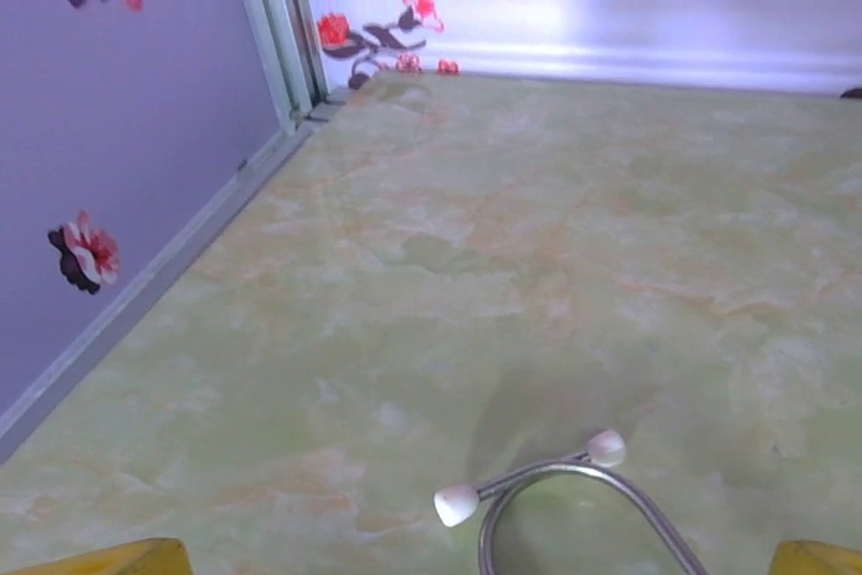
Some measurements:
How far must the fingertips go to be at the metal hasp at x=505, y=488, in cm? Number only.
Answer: 9.7
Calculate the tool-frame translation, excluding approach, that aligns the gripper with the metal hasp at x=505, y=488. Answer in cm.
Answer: 0.9 right, then 6.0 down
